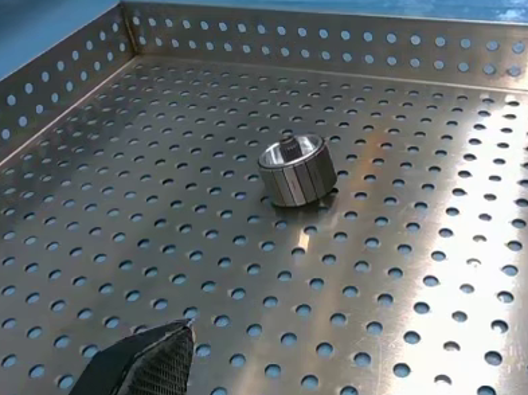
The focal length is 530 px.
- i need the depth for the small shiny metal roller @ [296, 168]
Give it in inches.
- Around 9.4 inches
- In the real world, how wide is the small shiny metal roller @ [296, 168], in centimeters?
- Around 3.3 centimeters
